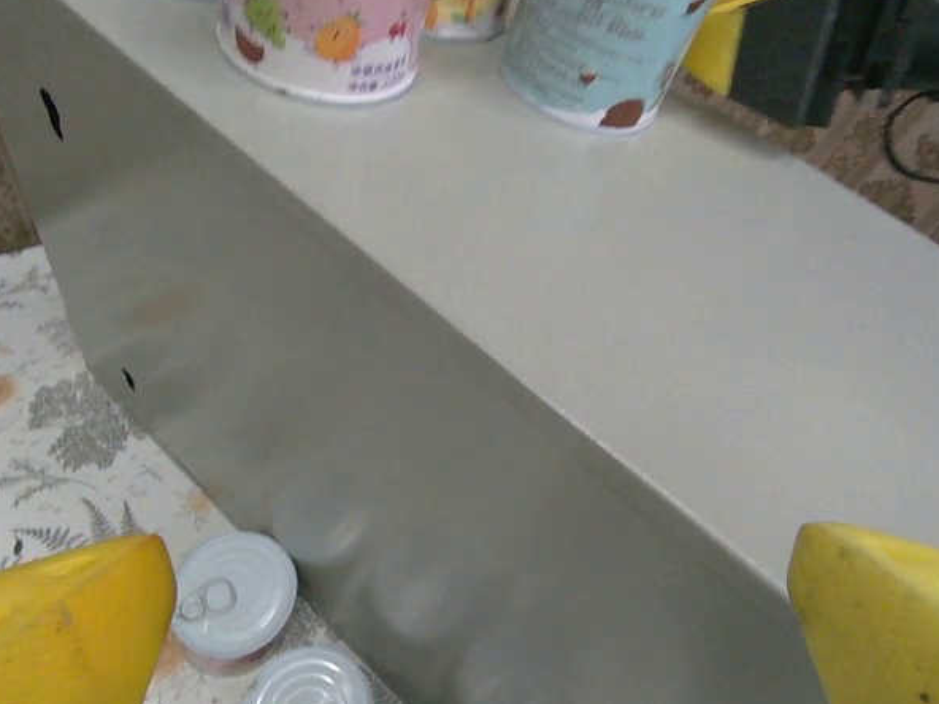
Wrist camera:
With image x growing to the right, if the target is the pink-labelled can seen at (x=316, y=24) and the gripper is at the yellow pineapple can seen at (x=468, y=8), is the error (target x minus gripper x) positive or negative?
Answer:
Negative
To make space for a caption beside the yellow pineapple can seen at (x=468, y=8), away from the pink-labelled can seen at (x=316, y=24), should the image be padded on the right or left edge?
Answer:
Right
